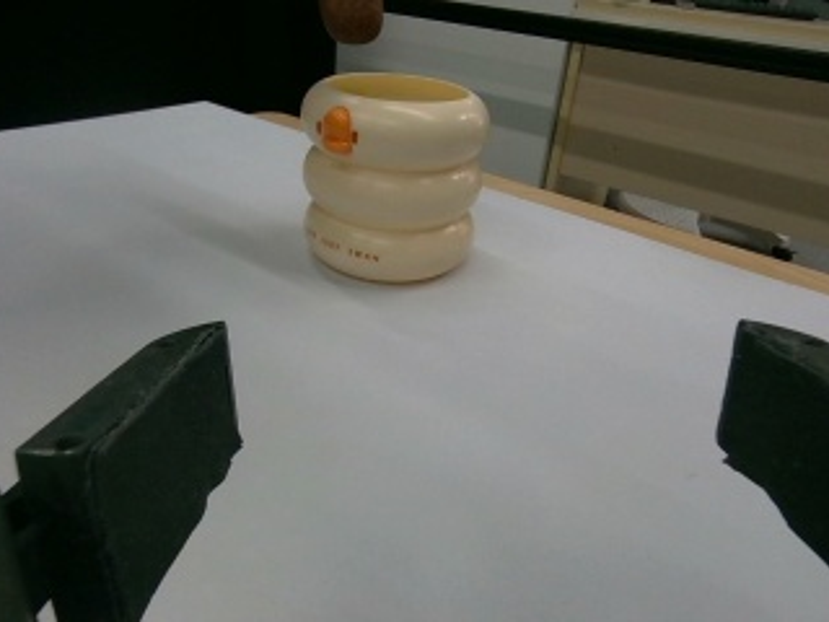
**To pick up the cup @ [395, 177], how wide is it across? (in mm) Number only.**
97

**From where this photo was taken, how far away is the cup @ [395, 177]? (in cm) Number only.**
29.0

